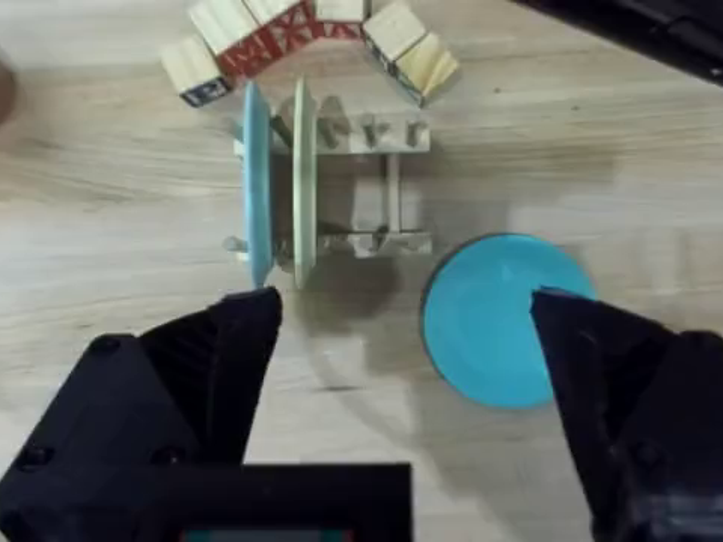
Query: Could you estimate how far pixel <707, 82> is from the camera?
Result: 352 millimeters.
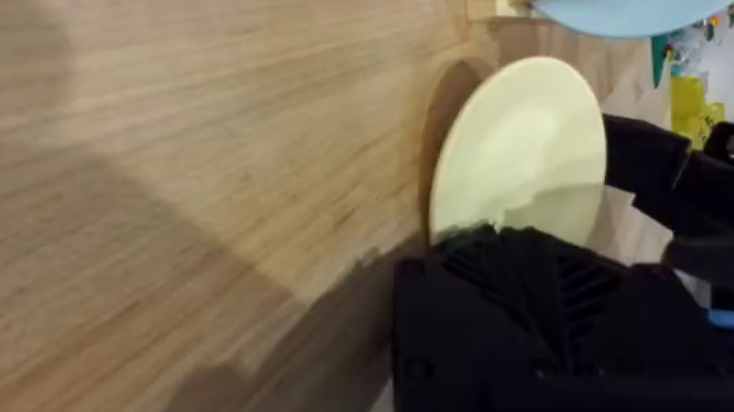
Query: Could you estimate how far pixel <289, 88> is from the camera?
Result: 131 millimeters.
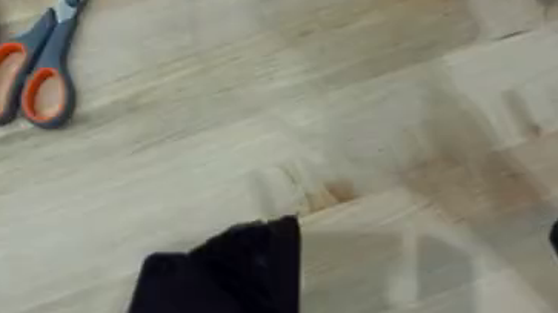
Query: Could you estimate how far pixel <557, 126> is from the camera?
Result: 459 millimeters.
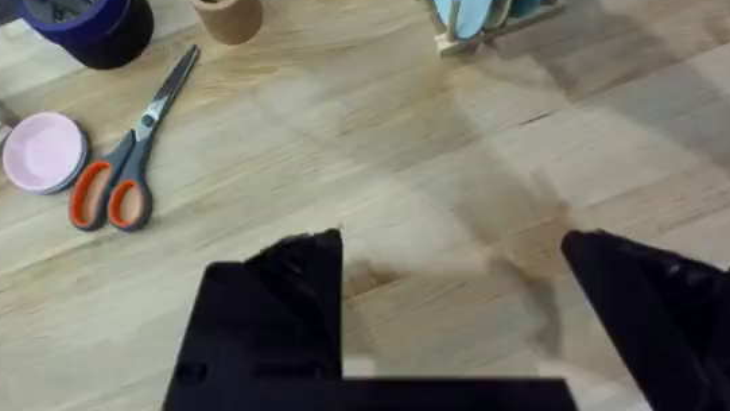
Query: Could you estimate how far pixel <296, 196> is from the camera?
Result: 454 millimeters.
